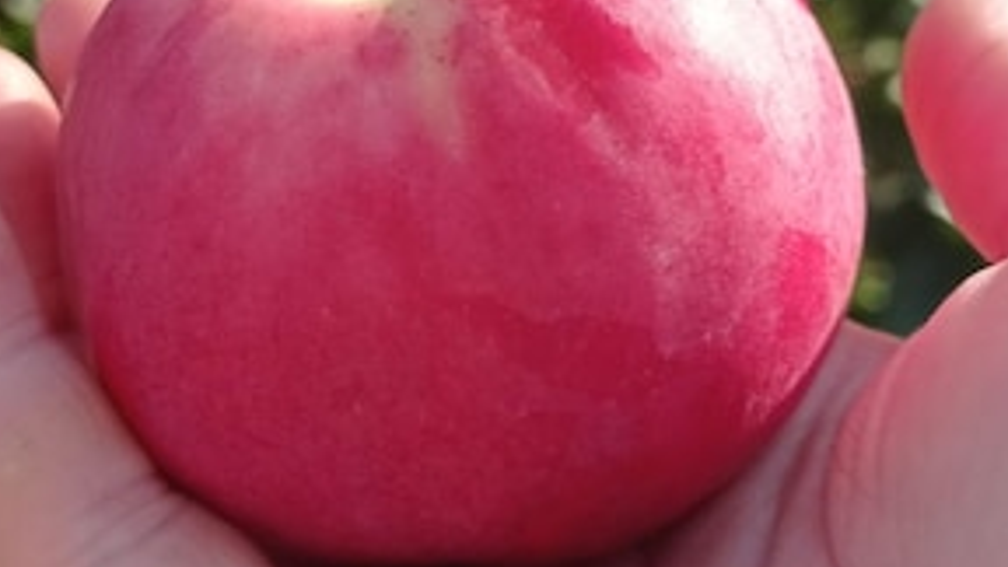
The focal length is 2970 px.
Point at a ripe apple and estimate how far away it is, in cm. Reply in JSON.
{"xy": [460, 211], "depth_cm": 25.6}
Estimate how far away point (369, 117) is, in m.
0.258
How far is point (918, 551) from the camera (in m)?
0.276
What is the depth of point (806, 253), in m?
0.271
